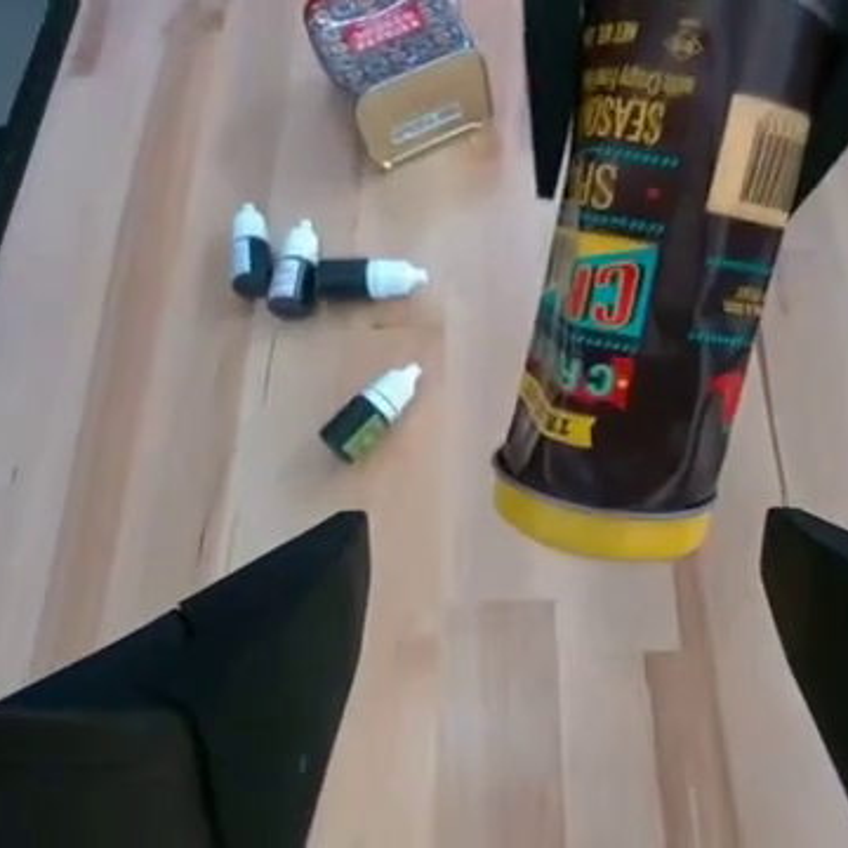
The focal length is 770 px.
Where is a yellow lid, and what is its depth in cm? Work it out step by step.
Pixel: (580, 531)
Edges: (499, 509), (701, 543)
Apparent size = sqrt((701 - 499)**2 + (543 - 509)**2) = 205 px
True size ~ 4.2 cm
Depth = focal length * true size / apparent size = 770 * 4.2 / 205 = 15.8 cm
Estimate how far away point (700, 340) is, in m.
0.143
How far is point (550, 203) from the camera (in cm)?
35.9
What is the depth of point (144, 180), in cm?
39.3
